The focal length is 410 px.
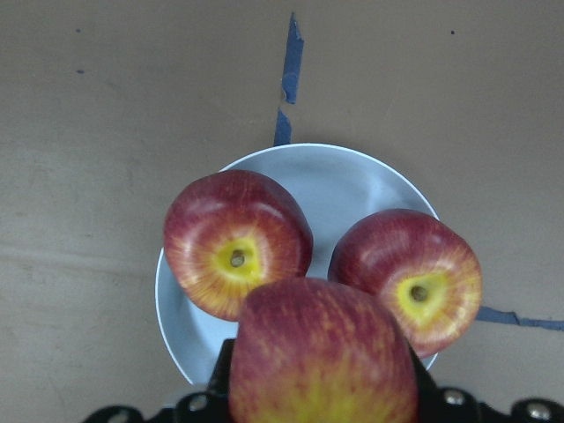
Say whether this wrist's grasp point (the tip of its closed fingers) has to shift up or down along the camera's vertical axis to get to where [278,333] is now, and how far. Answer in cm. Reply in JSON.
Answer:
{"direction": "up", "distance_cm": 2.2}

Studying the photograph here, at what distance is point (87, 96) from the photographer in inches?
9.80

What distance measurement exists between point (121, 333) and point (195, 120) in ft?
0.49

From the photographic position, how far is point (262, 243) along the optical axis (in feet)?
0.63

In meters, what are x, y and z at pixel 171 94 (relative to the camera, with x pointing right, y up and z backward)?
(-0.068, 0.072, -0.249)

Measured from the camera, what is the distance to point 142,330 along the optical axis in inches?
10.69

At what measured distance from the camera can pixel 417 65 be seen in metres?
0.25

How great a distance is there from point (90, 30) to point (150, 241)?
0.433 feet

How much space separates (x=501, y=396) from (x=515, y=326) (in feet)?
0.17

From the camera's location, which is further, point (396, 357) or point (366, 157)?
point (366, 157)

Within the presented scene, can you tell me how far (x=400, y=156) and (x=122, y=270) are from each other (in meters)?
0.19

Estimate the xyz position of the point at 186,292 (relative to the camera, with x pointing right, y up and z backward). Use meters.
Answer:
(-0.047, -0.038, -0.198)

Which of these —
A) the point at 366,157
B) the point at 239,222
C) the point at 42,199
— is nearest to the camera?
the point at 239,222

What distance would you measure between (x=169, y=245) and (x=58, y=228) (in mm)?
111

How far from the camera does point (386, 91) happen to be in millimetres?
251

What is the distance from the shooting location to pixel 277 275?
0.638 ft

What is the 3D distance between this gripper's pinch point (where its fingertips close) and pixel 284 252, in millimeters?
52

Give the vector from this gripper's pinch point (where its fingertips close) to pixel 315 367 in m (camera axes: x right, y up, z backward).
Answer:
(-0.003, 0.015, 0.048)

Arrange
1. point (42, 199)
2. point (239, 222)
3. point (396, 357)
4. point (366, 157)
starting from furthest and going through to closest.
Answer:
point (42, 199), point (366, 157), point (239, 222), point (396, 357)

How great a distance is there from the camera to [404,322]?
0.20 m

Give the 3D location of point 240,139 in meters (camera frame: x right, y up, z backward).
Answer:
(-0.027, 0.045, -0.254)

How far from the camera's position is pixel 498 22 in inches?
9.67

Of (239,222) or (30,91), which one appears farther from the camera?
(30,91)

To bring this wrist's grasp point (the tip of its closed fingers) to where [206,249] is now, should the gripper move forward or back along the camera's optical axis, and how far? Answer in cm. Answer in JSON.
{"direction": "forward", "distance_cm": 2.9}

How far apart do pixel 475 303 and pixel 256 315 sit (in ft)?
0.41

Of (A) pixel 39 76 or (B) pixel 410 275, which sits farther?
(A) pixel 39 76

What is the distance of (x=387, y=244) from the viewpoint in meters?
0.20
